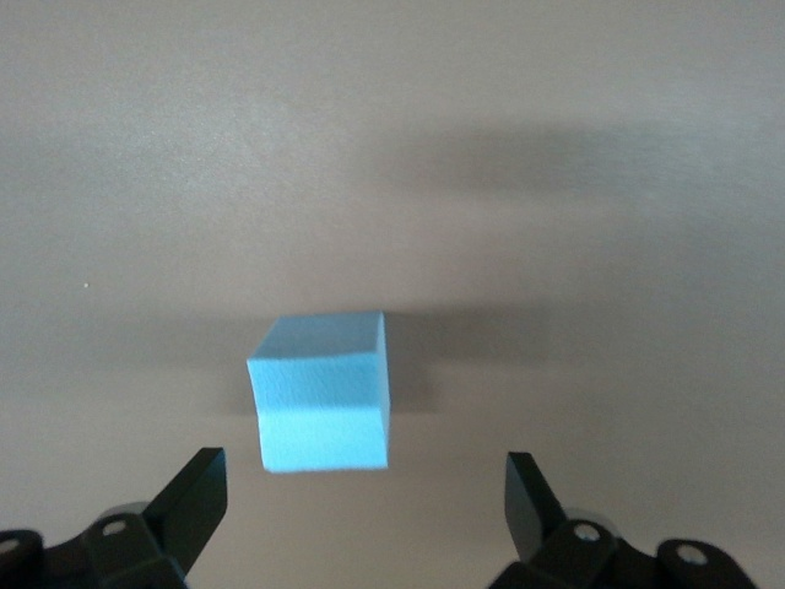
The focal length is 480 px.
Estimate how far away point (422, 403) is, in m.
0.28
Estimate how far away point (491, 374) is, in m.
0.27
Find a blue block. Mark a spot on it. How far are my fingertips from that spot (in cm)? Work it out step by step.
Where the fingertips would meet: pixel (366, 479), depth ≈ 16.4 cm
Blue block: pixel (321, 392), depth ≈ 21.2 cm
Ahead = object depth - fingertip depth = 21.2 - 16.4 = 4.8 cm
Right of the fingertips ≈ -2.3 cm
Down from the fingertips ≈ -2.1 cm
Distance = √(ahead² + right² + down²) = √(4.8² + (-2.3)² + (-2.1)²) = 5.7 cm
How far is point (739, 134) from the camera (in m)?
0.24
